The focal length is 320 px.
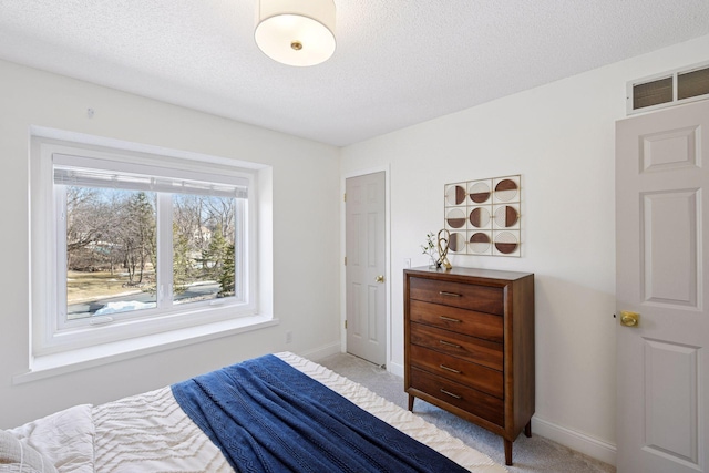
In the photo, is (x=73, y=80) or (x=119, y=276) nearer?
(x=73, y=80)

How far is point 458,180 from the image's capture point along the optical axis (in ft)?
8.95

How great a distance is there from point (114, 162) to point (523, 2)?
9.68 ft

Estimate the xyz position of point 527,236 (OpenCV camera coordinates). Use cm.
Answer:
(127, 0, 232)

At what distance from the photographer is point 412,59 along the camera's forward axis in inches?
75.8

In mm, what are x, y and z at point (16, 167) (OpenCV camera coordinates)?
(-2106, -427, 1966)

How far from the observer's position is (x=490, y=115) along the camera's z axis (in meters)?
2.52

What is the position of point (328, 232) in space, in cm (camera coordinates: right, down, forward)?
(-31, -5, 373)

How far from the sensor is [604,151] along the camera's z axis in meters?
1.99

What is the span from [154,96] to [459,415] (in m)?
3.26

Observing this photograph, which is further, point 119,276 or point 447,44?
point 119,276

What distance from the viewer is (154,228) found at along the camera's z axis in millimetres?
2803

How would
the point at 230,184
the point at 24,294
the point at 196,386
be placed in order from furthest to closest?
the point at 230,184 → the point at 24,294 → the point at 196,386

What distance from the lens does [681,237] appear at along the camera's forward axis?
1.64m

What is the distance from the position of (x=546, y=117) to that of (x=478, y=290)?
1.32 m

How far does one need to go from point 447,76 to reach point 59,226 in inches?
118

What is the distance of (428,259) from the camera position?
9.63ft

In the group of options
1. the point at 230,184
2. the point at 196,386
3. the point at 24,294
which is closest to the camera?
the point at 196,386

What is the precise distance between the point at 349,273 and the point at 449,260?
135 centimetres

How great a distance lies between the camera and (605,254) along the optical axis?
6.54ft

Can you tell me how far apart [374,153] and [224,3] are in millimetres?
2132

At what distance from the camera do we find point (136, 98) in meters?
2.41

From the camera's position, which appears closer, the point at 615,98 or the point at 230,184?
the point at 615,98
